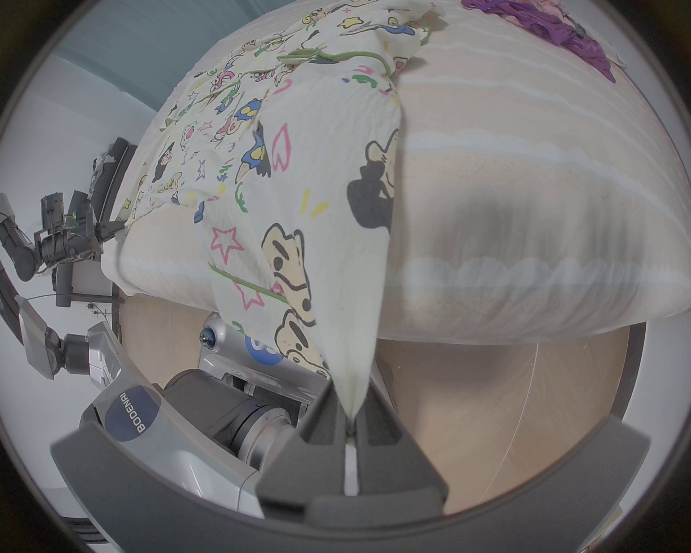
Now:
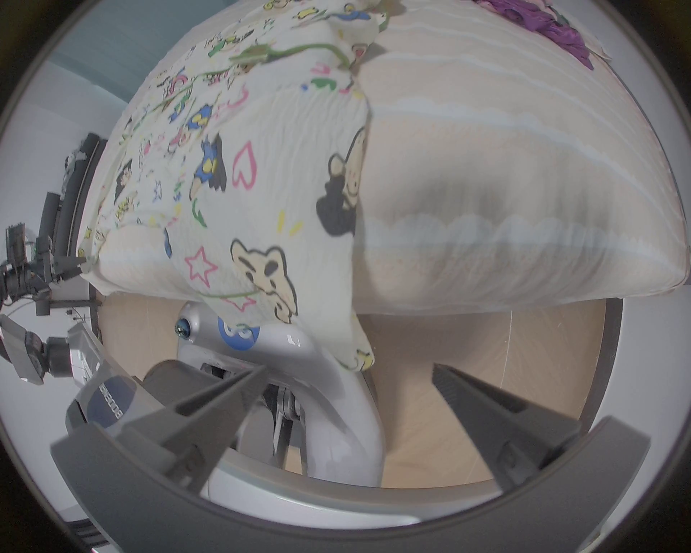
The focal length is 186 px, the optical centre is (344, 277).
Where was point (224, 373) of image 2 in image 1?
[244, 384]
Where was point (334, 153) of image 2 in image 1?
moved
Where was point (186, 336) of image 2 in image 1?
[210, 346]
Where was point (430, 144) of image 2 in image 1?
[493, 181]
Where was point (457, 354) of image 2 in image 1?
[481, 377]
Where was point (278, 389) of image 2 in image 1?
[300, 405]
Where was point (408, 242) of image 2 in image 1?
[473, 284]
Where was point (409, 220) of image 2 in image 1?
[475, 262]
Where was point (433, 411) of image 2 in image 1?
[452, 434]
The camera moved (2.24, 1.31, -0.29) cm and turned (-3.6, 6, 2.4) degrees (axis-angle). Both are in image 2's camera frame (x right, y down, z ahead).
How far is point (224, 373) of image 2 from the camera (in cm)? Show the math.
Same point in image 1: (244, 384)
Lens distortion: too large to triangulate
Depth ≈ 36.3 cm
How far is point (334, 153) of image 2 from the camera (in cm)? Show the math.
Same point in image 1: it moved, so can't triangulate
Depth ≈ 8.7 cm
